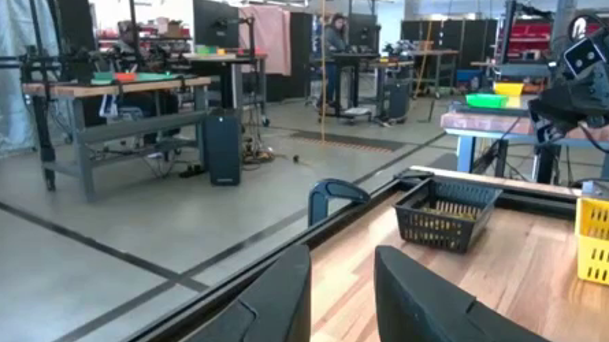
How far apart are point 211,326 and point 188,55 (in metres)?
4.311

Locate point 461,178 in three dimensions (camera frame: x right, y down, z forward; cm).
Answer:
(31.1, 1.5, 87.2)

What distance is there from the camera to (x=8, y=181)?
12.605ft

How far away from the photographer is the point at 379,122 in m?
5.939

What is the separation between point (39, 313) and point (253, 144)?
120.16 inches

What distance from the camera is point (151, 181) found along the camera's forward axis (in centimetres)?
381.5

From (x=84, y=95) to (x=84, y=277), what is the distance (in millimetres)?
1446

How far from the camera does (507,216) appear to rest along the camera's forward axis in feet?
2.232

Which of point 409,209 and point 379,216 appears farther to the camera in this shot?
point 379,216

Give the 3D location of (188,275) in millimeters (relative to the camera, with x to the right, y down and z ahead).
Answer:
(-594, 536, 2249)

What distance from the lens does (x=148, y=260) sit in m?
2.419

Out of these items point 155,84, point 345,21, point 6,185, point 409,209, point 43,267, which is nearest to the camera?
point 409,209

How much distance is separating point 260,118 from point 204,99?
1.977 m

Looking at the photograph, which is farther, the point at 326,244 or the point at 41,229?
the point at 41,229

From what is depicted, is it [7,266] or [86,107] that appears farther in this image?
[86,107]

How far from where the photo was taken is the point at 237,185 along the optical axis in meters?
3.701

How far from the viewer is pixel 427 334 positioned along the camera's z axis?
6.9 cm

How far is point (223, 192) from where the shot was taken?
3.544 meters

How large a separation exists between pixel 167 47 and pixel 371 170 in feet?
7.765

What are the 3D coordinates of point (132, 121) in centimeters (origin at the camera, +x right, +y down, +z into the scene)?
(-134.6, -38.9, 348.5)

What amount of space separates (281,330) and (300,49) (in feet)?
19.437

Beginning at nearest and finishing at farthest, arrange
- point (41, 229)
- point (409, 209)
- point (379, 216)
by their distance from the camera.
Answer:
point (409, 209) < point (379, 216) < point (41, 229)

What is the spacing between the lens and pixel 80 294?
2.077 metres
